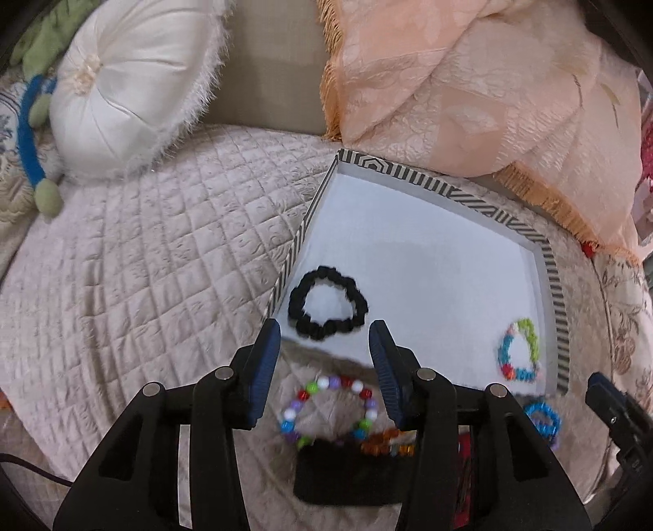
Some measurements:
Would you say the black scrunchie at (305, 327) is farther from the viewer than the striped tray at (395, 170), or closer to the viewer? closer
Is the black scrunchie at (305, 327) narrow enough for gripper fingers that max out at 3 centimetres? Answer yes or no. no
Ignoring left and right, is the striped tray at (395, 170) up or down from the black scrunchie at (305, 327) in the picture? up
